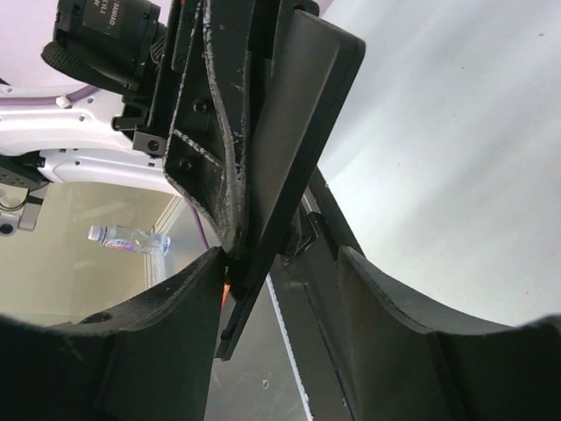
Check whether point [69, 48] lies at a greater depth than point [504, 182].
No
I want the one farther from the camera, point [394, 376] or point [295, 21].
Point [295, 21] is the more distant one.
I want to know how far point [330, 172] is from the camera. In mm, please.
About 499 mm.
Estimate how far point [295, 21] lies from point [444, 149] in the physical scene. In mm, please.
310 mm or so.
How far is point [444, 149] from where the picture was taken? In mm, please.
Around 369 mm.
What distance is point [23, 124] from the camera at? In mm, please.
About 323 mm from the camera.
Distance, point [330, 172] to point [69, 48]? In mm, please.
Approximately 355 mm.
